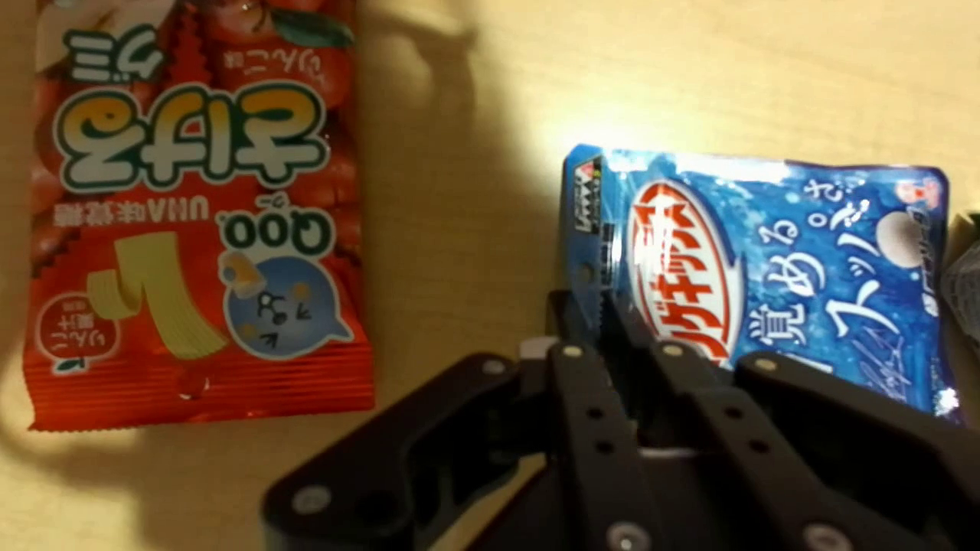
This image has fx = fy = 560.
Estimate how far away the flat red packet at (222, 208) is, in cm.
16.4
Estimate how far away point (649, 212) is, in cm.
16.3
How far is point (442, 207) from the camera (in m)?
0.185
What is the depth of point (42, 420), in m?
0.167
